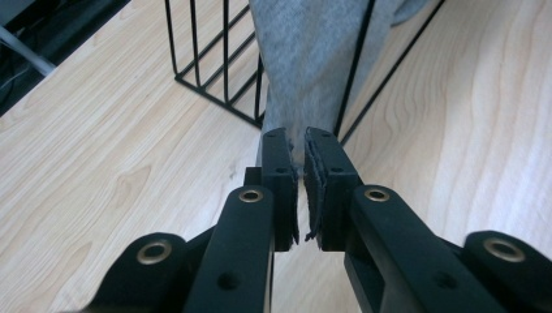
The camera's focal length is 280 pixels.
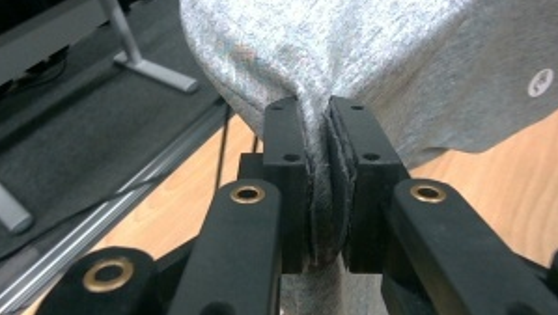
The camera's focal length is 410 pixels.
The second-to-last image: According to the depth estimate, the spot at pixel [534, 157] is 171 mm from the camera.
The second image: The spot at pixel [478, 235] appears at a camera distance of 65 mm.
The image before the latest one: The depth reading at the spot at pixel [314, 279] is 163 mm.
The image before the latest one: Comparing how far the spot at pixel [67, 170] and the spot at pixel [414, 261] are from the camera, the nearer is the spot at pixel [414, 261].
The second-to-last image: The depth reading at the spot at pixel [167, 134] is 229 mm.
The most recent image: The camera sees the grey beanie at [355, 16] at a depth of 138 mm.
